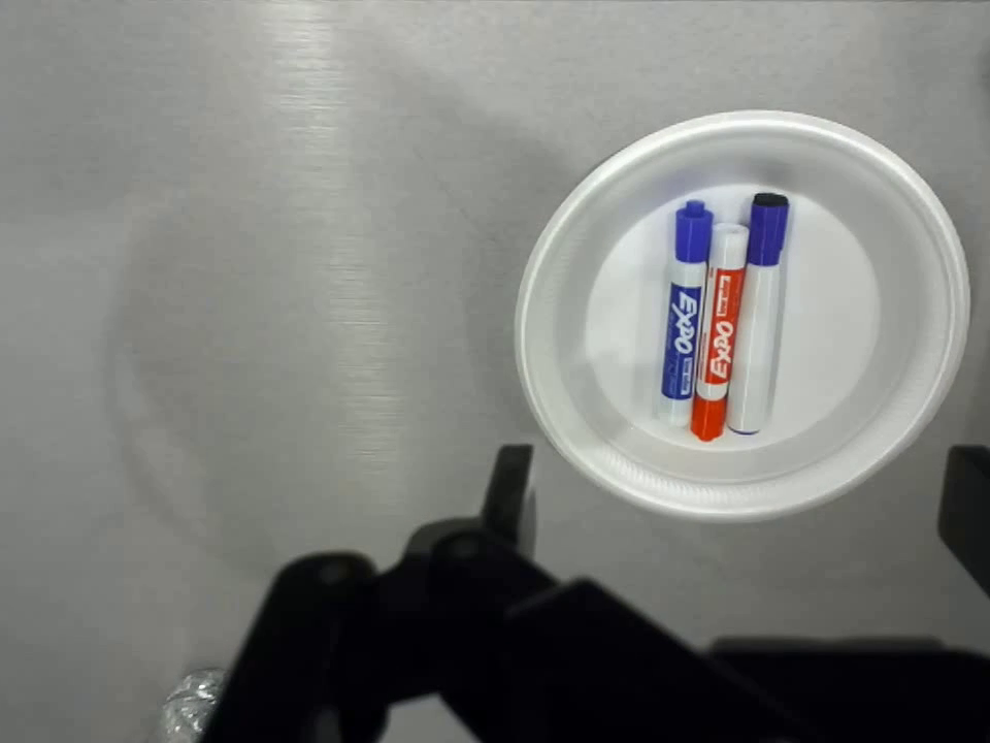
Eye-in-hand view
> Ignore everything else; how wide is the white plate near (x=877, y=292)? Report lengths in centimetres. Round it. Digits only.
22
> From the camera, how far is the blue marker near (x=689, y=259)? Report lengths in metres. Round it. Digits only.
0.37
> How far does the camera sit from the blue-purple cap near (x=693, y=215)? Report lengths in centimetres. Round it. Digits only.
36
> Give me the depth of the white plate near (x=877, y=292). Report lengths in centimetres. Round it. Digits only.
39
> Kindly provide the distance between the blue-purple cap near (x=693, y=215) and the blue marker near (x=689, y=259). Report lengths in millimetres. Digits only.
21
